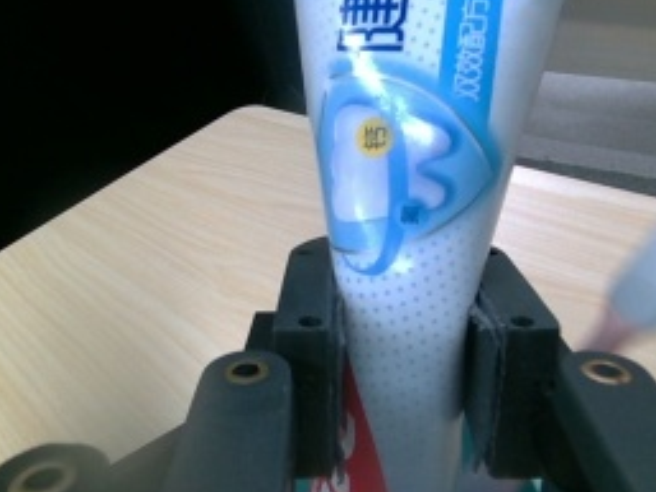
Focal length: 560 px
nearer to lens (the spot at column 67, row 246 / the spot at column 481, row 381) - the spot at column 481, row 381
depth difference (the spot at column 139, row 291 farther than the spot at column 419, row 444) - 26.9cm
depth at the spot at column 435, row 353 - 8.3cm
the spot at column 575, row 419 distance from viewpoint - 6.3cm
